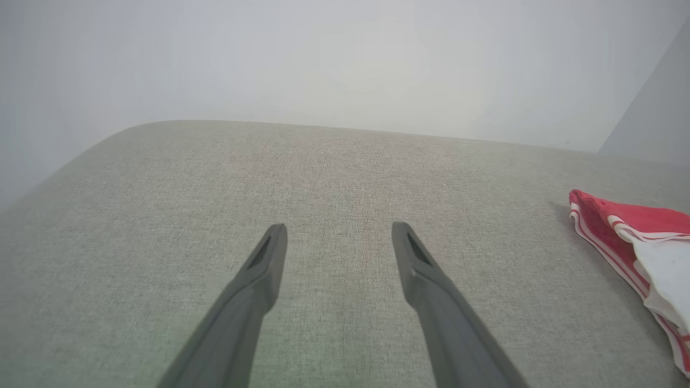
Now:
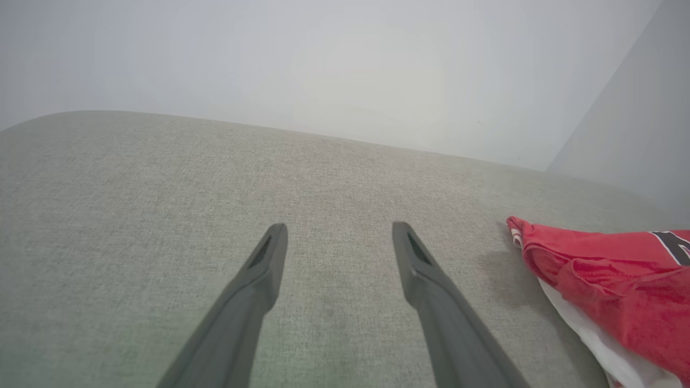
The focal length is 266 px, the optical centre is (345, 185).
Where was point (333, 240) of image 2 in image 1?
[396, 218]
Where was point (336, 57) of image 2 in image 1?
[376, 55]
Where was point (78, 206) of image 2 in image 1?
[184, 196]
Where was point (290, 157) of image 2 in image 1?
[346, 150]
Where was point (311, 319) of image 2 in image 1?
[386, 280]
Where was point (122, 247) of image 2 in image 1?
[226, 226]
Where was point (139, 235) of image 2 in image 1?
[237, 217]
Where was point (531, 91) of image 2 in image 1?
[578, 71]
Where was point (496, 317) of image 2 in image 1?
[552, 282]
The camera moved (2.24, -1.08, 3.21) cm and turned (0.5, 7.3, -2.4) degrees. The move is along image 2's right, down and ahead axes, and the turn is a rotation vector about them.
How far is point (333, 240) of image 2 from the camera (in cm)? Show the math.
In image 1: (396, 218)
Lens distortion: small
With the camera's turn undone = (396, 218) rotated by (-0.5, -7.3, 2.4) degrees = (360, 221)
Parallax in x = 360 − 333 = 27 px
Pixels from centre = 360 − 345 = 15 px
Depth = (focal length × move right − pixels from centre × move ahead) / parallax = (266 × 2.24 − 15 × 3.21) / 27 = (595.84 − 48.15) / 27 = 547.69 / 27 = 20.3 cm
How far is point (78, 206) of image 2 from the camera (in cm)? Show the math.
In image 1: (184, 196)
Lens distortion: too large to triangulate
Depth ≈ 19.7 cm
